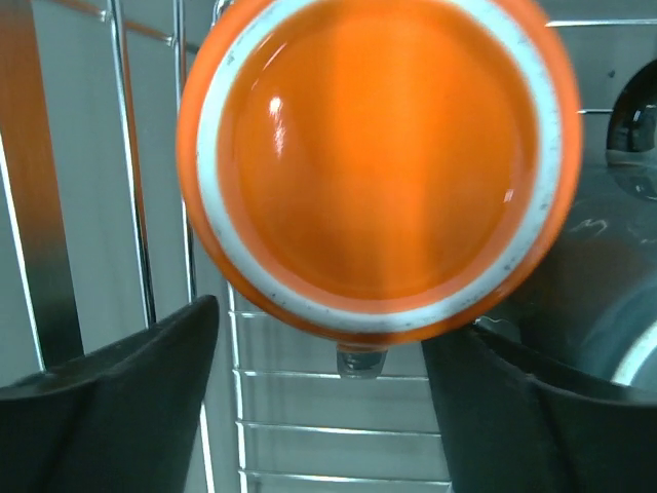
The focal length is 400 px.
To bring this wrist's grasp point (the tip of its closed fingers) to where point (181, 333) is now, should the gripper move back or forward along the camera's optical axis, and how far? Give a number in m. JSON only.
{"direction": "back", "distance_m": 0.040}

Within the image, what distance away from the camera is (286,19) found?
0.069 metres

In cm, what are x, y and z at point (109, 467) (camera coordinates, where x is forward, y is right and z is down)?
(7.3, -4.0, 4.0)

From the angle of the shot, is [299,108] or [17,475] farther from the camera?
[299,108]

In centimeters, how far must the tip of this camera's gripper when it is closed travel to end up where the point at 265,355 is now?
7.9

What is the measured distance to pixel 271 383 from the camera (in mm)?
217

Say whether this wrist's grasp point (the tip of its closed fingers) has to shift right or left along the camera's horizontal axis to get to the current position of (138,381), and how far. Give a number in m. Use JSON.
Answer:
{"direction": "left", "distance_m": 0.036}

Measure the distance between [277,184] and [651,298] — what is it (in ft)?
0.261

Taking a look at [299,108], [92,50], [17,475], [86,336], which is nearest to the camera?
[17,475]

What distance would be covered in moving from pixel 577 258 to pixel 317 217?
7.0 cm

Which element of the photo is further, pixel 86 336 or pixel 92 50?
pixel 86 336

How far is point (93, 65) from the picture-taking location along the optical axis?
181 millimetres

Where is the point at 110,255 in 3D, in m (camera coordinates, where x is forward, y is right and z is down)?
(0.206, -0.112, 0.003)

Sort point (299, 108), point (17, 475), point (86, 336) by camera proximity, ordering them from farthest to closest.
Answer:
point (86, 336)
point (299, 108)
point (17, 475)

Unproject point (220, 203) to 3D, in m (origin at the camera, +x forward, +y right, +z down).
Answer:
(0.079, -0.021, -0.009)

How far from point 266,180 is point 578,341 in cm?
7.9

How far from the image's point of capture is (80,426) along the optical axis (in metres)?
0.064

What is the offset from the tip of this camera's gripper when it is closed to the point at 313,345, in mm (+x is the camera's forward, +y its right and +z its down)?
(59, -4, 29)

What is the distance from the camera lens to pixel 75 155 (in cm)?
19.3

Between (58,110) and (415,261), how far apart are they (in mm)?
192

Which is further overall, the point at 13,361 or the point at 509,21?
the point at 13,361

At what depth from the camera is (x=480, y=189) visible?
78mm

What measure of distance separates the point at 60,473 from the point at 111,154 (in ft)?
0.540

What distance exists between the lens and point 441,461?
8.70 inches

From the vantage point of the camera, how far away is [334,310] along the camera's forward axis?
86mm

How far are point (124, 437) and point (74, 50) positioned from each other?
7.06 inches

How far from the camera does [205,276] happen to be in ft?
0.670
